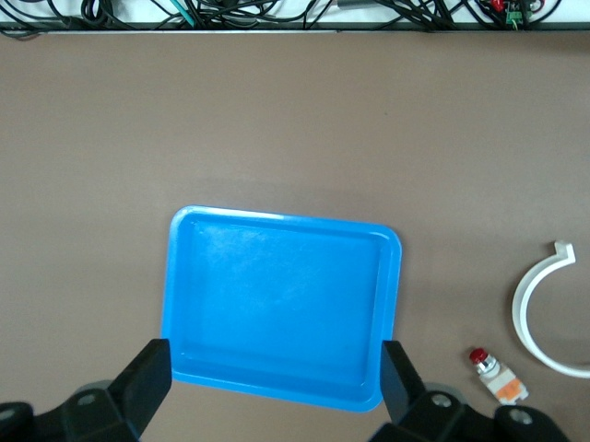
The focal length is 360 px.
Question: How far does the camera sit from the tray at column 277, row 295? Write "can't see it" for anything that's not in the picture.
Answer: ~53.7 centimeters.

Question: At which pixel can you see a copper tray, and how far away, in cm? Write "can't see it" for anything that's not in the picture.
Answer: can't see it

